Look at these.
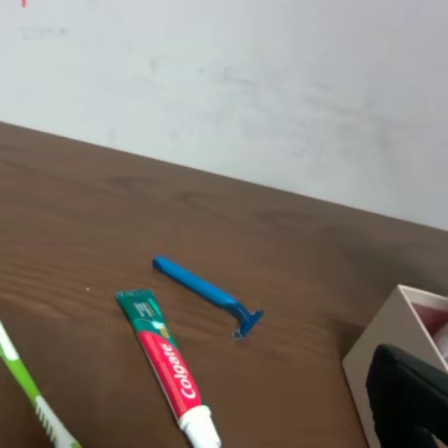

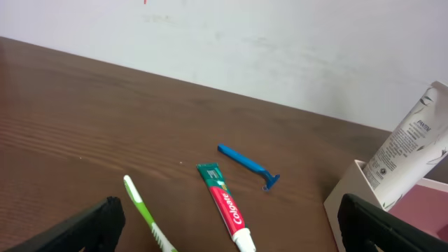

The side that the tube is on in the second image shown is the right.
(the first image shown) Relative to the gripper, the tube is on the left.
